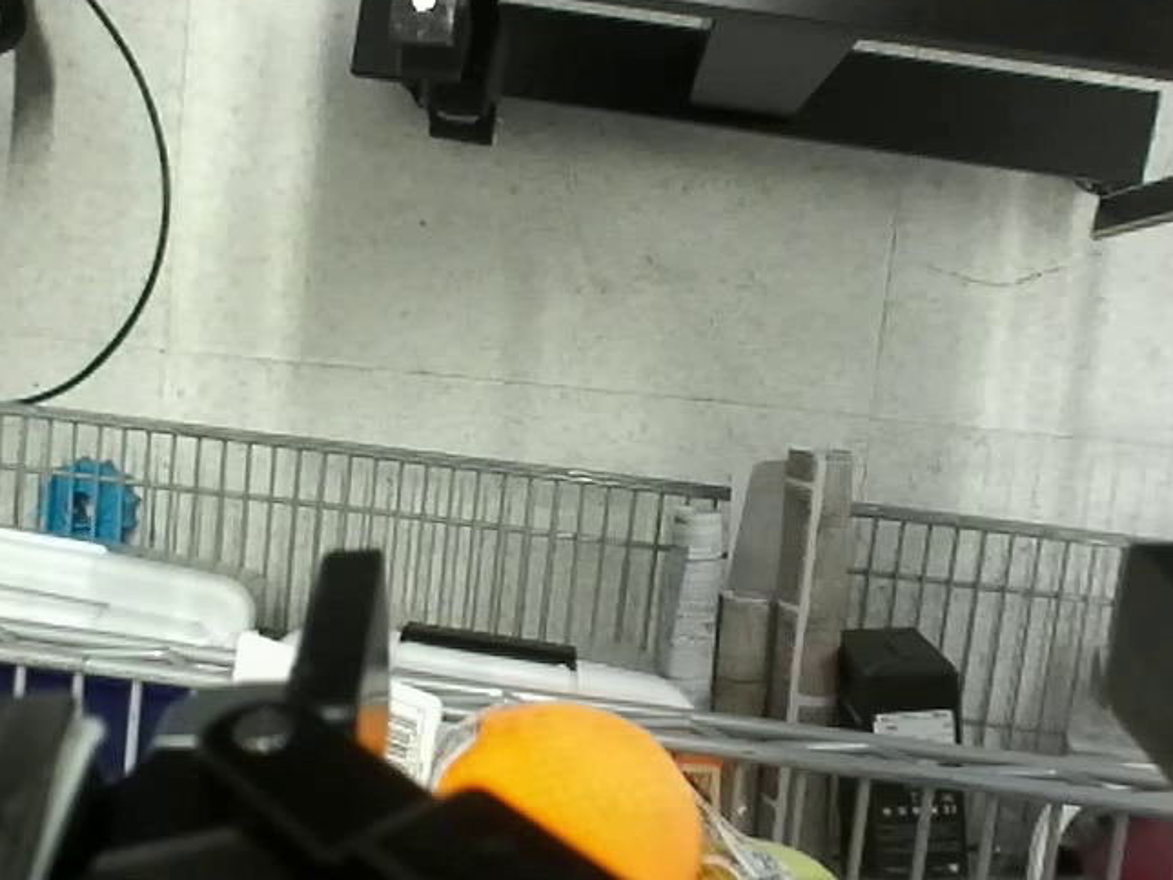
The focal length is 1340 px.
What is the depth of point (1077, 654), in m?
1.05
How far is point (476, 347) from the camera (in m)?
1.15
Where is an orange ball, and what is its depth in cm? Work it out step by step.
Location: (563, 760)
Opposite edges: (476, 729), (701, 840)
Size in pixels = √((701 - 476)² + (840 - 729)²) = 251 px
Actual size ≈ 7.1 cm
Depth = focal length · actual size / size in pixels = 1340 · 7.1 / 251 = 37.9 cm
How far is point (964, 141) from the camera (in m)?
1.04
